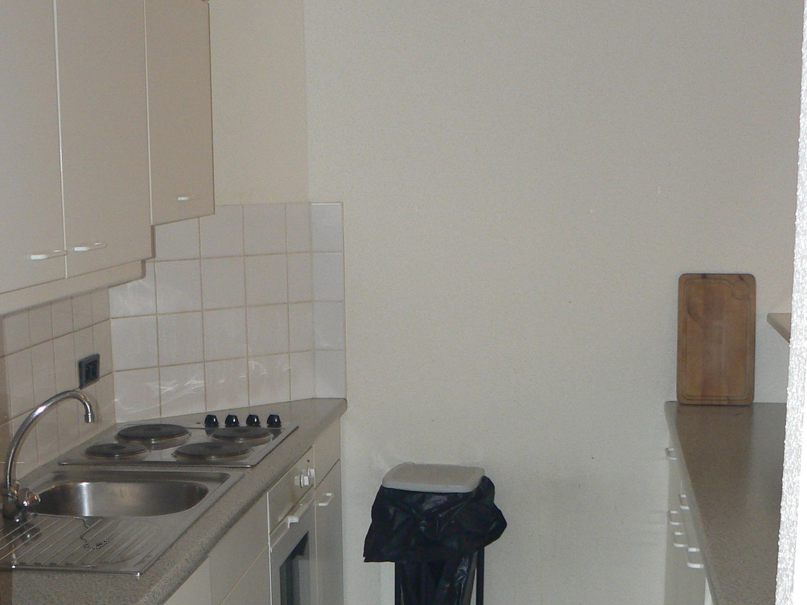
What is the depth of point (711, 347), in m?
4.149
